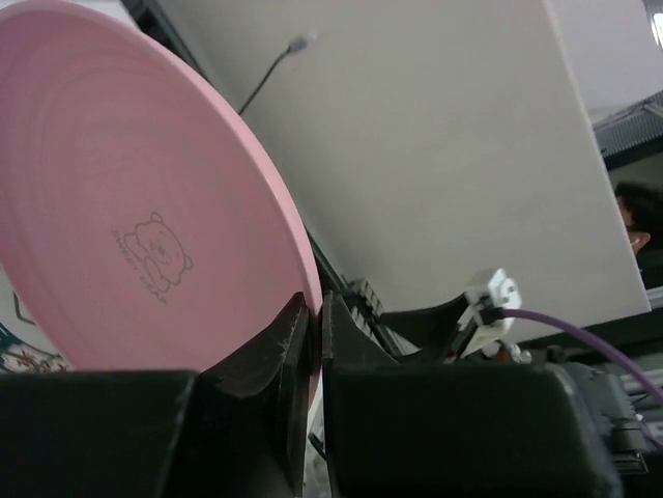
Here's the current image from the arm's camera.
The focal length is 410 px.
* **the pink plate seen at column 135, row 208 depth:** 18.7 centimeters
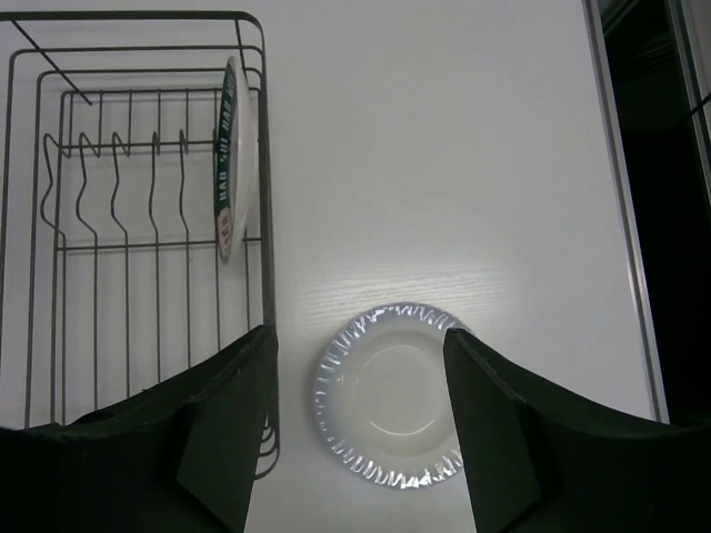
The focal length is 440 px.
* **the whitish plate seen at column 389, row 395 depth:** 46.2 centimeters
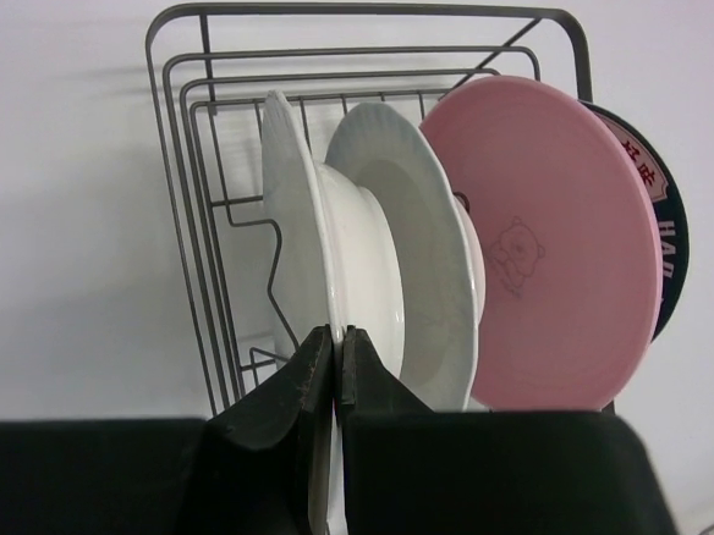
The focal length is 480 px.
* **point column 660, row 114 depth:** 46.9 centimeters
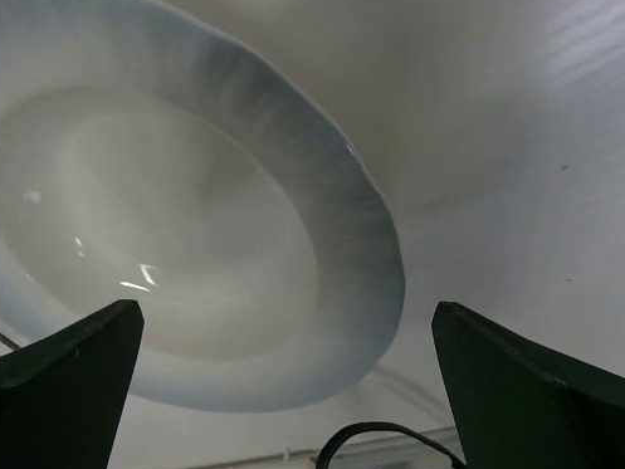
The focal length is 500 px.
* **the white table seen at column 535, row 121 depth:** 15.0 centimeters
